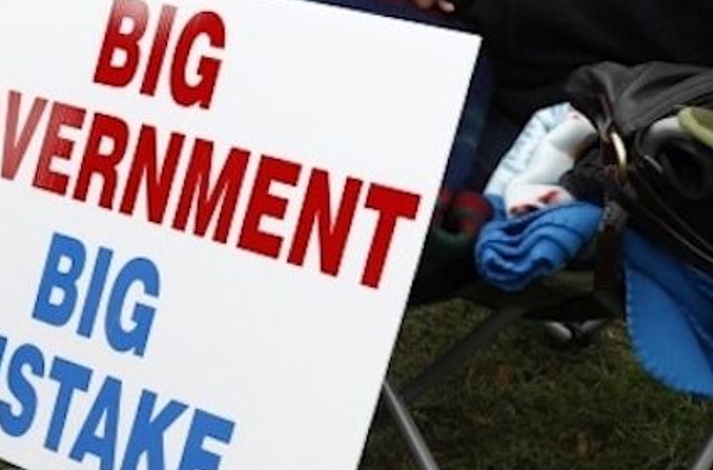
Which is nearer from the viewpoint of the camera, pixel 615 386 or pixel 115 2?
pixel 115 2

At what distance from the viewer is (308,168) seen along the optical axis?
5.04ft

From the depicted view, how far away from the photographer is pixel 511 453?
2506mm

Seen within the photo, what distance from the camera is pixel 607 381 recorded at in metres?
2.70

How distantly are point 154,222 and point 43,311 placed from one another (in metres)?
0.18

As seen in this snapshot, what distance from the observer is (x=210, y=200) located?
1.60m

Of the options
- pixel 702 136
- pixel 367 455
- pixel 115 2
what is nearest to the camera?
pixel 702 136

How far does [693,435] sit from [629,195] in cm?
117

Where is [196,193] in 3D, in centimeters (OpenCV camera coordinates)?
(-17, -4, 161)

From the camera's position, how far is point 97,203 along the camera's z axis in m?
1.68

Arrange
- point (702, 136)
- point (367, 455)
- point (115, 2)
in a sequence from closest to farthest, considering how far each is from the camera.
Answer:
point (702, 136)
point (115, 2)
point (367, 455)

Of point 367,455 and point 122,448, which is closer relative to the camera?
point 122,448

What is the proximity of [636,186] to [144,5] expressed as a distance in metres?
0.58

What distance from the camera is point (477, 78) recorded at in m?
1.79

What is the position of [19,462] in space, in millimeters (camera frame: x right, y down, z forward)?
(-375, 253, 1689)

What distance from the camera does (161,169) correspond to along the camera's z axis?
1639 millimetres

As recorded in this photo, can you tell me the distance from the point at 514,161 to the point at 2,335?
0.61 metres

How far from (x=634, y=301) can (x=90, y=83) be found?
64cm

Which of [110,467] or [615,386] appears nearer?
[110,467]

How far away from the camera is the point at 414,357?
8.96ft

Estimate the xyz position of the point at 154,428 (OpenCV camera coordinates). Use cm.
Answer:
(-21, 20, 160)

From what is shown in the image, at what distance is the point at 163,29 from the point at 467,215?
1.27 feet

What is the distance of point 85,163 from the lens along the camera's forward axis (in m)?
1.69
